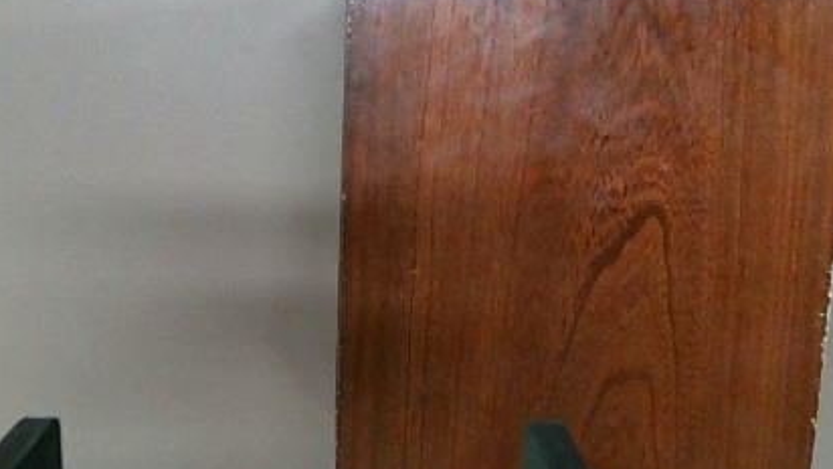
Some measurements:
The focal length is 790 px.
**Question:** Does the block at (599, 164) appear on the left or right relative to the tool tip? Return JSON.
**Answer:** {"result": "right"}

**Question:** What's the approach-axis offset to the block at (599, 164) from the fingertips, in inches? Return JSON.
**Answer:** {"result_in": 9.1}

